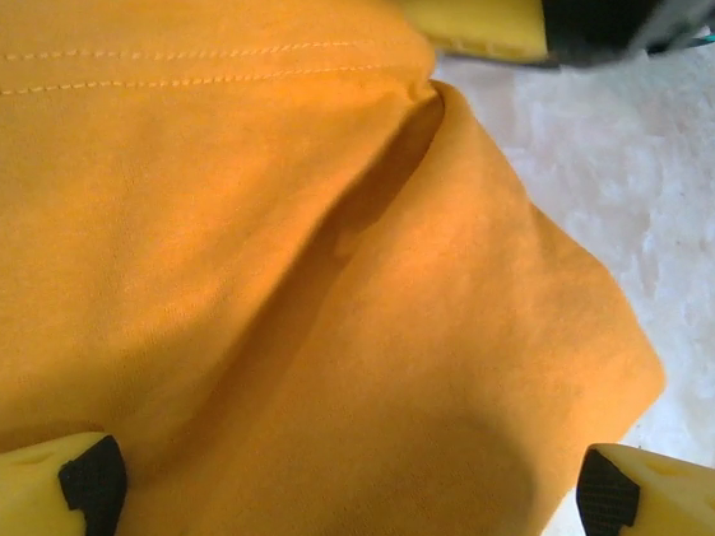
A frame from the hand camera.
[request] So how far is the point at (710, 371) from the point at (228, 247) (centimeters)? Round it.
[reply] 23 cm
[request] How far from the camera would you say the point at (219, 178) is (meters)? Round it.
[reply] 0.12 m
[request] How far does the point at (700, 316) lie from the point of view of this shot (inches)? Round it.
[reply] 9 in
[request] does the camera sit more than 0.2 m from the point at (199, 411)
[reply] No
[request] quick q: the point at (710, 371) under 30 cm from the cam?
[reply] Yes
